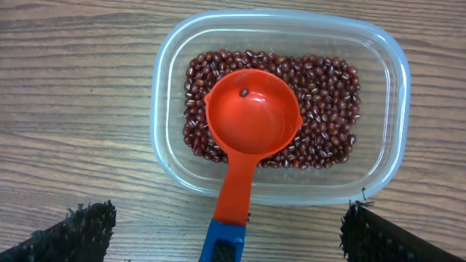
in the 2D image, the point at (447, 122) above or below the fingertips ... above
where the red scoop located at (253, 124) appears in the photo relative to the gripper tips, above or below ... above
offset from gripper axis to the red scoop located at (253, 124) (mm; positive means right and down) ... [16, -3]
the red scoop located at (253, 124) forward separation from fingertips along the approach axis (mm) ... 87
